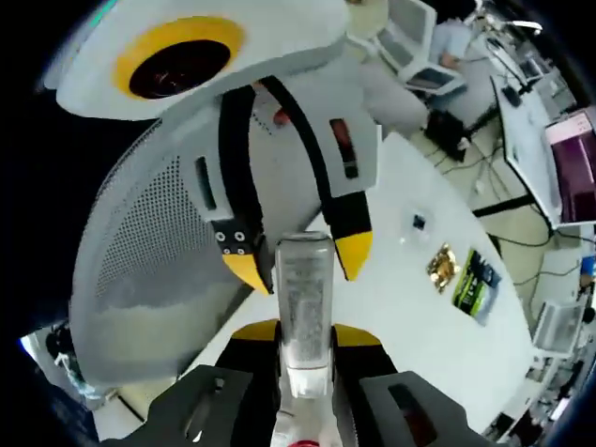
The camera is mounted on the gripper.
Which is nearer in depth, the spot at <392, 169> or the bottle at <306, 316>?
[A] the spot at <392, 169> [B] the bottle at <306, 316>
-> B
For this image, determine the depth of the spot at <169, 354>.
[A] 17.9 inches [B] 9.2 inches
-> B
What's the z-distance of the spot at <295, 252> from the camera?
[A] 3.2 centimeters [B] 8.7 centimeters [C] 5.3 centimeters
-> B
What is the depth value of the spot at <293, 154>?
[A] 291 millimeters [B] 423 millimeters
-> A
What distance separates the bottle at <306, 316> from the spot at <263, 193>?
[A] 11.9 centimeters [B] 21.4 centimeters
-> B
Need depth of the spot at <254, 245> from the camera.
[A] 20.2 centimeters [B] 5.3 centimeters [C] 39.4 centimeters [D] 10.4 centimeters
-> D
